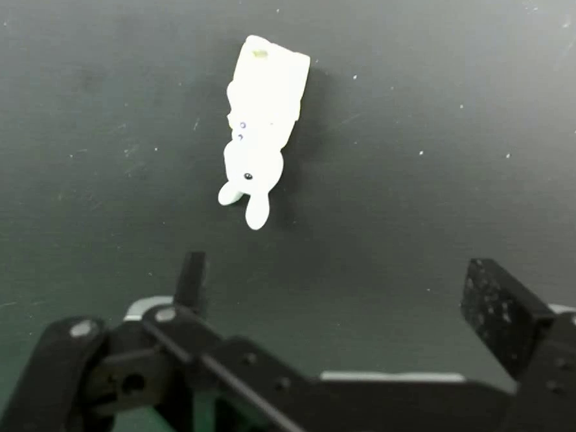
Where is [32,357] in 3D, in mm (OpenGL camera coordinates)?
(-52, -29, -94)

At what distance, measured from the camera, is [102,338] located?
103 millimetres

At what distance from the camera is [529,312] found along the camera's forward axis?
0.433ft

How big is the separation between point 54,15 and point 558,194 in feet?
0.965

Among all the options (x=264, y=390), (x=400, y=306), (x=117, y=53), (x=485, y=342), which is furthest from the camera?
(x=400, y=306)

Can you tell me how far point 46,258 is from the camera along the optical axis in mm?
307

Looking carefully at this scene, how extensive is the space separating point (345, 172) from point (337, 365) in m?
0.135

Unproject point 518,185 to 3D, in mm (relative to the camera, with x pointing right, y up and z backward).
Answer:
(128, 17, -276)

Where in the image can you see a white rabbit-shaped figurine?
(261, 113)

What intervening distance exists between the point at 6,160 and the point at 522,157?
30.2 cm

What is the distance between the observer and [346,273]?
301 mm

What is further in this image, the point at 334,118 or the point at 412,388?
the point at 334,118

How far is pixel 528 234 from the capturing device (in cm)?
28.7

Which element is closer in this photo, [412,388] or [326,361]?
[412,388]

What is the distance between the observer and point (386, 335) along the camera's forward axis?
316 millimetres

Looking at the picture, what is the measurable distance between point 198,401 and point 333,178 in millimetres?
198

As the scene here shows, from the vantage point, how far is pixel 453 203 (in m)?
0.282

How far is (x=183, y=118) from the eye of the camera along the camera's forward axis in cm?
26.9
